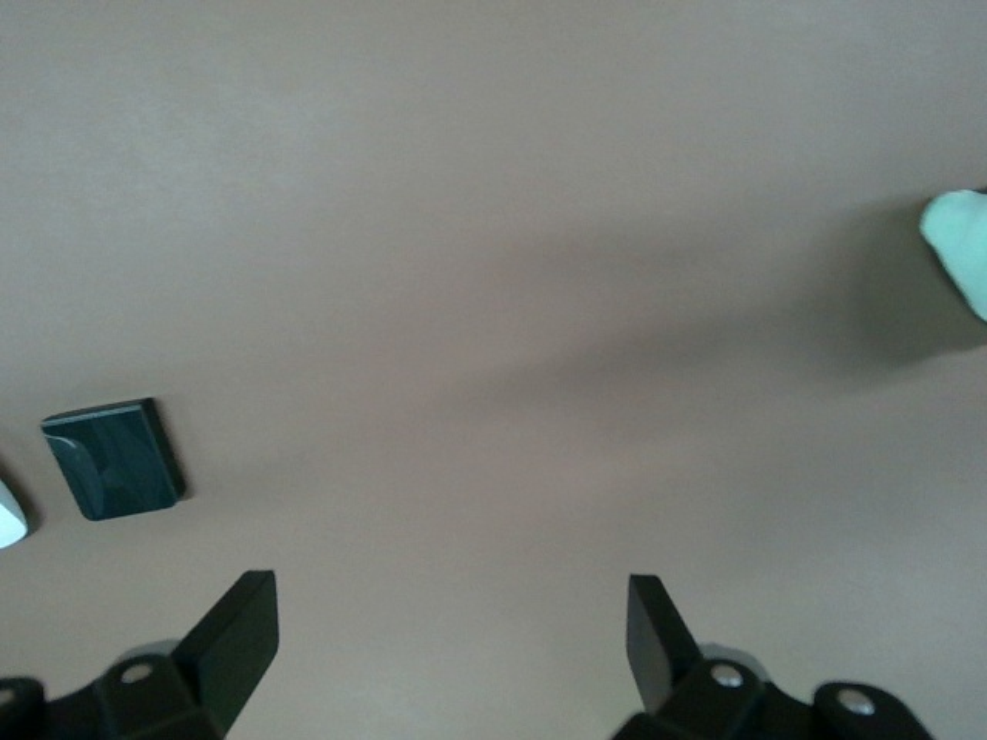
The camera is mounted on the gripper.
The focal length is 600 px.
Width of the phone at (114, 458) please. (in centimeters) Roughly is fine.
8

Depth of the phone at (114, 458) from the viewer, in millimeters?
427

